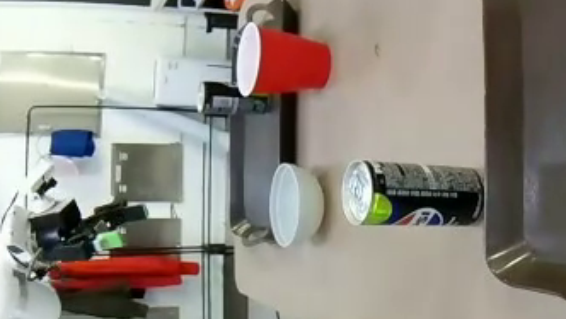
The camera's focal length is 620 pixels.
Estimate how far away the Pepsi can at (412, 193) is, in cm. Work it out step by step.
True size ≈ 5.1 cm
Edges: (412, 164), (412, 226)
Size in the image = 226 - 164 = 62 px
Distance from the camera = focal length · true size / size in the image = 620 · 5.1 / 62 = 51.0 cm
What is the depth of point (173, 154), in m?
3.73
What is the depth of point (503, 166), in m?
0.48
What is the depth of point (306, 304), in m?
0.95
